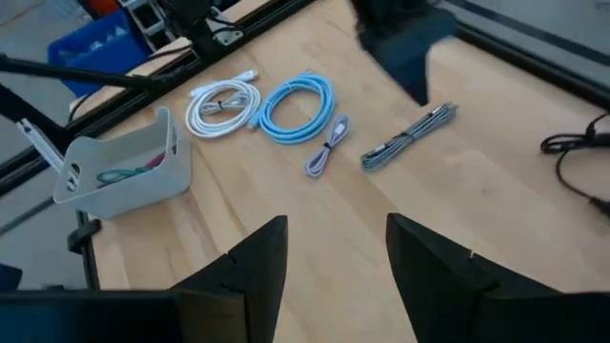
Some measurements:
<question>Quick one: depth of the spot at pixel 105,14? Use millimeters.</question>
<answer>about 2086 mm</answer>
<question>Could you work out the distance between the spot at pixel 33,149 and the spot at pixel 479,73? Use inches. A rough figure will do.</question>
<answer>about 35 in</answer>
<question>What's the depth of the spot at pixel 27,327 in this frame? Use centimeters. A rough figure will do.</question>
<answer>about 4 cm</answer>
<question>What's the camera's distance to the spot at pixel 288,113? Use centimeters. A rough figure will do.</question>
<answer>about 55 cm</answer>
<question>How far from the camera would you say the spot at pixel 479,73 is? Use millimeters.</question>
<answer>about 489 mm</answer>
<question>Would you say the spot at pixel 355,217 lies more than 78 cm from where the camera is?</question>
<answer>no</answer>
